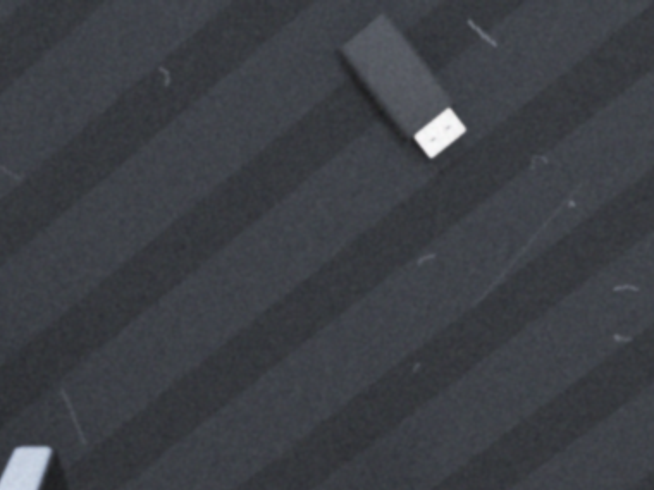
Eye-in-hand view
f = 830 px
**Distance from the jaw tips to the plug along the approach axis in cm?**
The approach depth from the fingertips to the plug is about 18 cm.

**Tell me the along-axis distance from the gripper's tips to the spot at (88, 73). (in cm)**
In the pointing direction, the distance still to close between the jaws and the spot at (88, 73) is 19 cm.

**Compared with the jaws, is the spot at (88, 73) on the left or the right?**
Relative to my fingers, the spot at (88, 73) is on my left.

